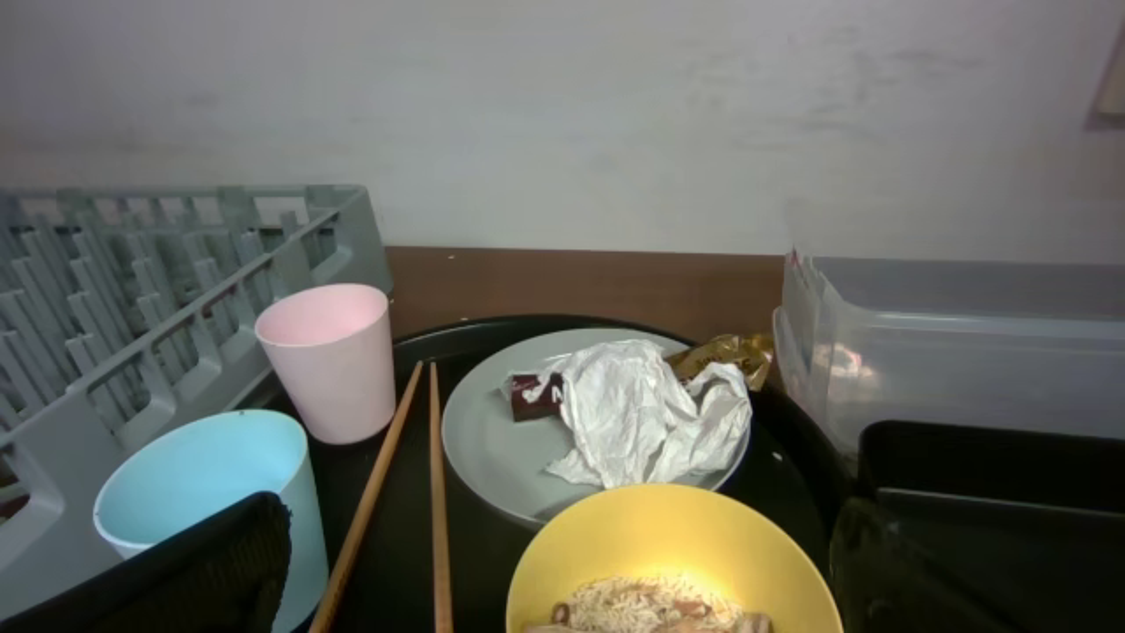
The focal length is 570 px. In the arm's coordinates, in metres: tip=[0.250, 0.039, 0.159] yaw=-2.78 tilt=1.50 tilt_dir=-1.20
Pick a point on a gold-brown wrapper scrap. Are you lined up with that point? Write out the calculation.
Gold-brown wrapper scrap: at (744, 350)
Where the gripper would land, going straight down: below the image
Gap right in the image ≈ 0.123 m
Gap up in the image ≈ 0.280 m
Image right, in the arm's axes = (cos(yaw), sin(yaw)) = (cos(-2.78), sin(-2.78)) = (-0.935, -0.354)
Image up, in the arm's axes = (-sin(yaw), cos(yaw)) = (0.354, -0.935)
Move = gap right × image right + gap up × image up = 0.123 × (-0.935, -0.354) + 0.280 × (0.354, -0.935) = (-0.016, -0.305) m
Target = tip + move = (0.250, 0.039) + (-0.016, -0.305) = (0.234, -0.266) m
Distance to move = √((-0.016)² + (-0.305)²) = 0.305 m
Lined up (within 0.02 m)? 0.305 ≥ 0.02, so no
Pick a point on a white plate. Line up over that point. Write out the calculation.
White plate: at (501, 449)
Where the gripper would land, going straight down: below the image
Gap right in the image ≈ -0.045 m
Gap up in the image ≈ 0.203 m
Image right, in the arm's axes = (cos(yaw), sin(yaw)) = (cos(-2.78), sin(-2.78)) = (-0.935, -0.354)
Image up, in the arm's axes = (-sin(yaw), cos(yaw)) = (0.354, -0.935)
Move = gap right × image right + gap up × image up = -0.045 × (-0.935, -0.354) + 0.203 × (0.354, -0.935) = (0.114, -0.174) m
Target = tip + move = (0.250, 0.039) + (0.114, -0.174) = (0.364, -0.135) m
Distance to move = √(0.114² + (-0.174)²) = 0.208 m
Lined up already (within 0.02 m)? 0.208 ≥ 0.02, so no
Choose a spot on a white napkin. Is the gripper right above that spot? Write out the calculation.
White napkin: at (658, 429)
Where the gripper would land, going straight down: below the image
Gap right in the image ≈ 0.047 m
Gap up in the image ≈ 0.181 m
Image right, in the arm's axes = (cos(yaw), sin(yaw)) = (cos(-2.78), sin(-2.78)) = (-0.935, -0.354)
Image up, in the arm's axes = (-sin(yaw), cos(yaw)) = (0.354, -0.935)
Move = gap right × image right + gap up × image up = 0.047 × (-0.935, -0.354) + 0.181 × (0.354, -0.935) = (0.020, -0.186) m
Target = tip + move = (0.250, 0.039) + (0.020, -0.186) = (0.270, -0.147) m
Distance to move = √(0.020² + (-0.186)²) = 0.187 m
Lined up (within 0.02 m)? 0.187 ≥ 0.02, so no
